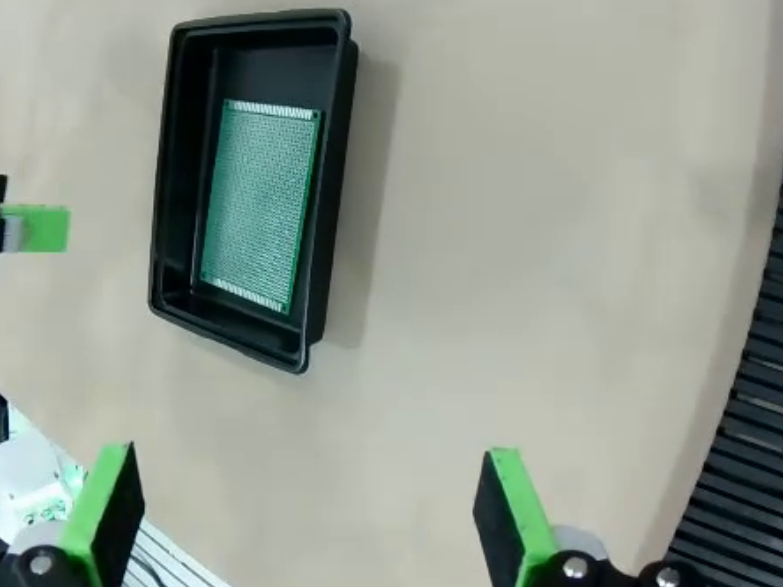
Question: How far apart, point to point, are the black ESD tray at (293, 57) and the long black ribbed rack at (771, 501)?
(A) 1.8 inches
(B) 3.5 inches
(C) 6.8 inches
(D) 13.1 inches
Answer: D

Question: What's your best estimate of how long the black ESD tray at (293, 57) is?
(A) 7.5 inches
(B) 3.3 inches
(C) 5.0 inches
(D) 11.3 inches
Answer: A

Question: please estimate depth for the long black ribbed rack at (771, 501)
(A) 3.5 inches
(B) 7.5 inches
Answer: B

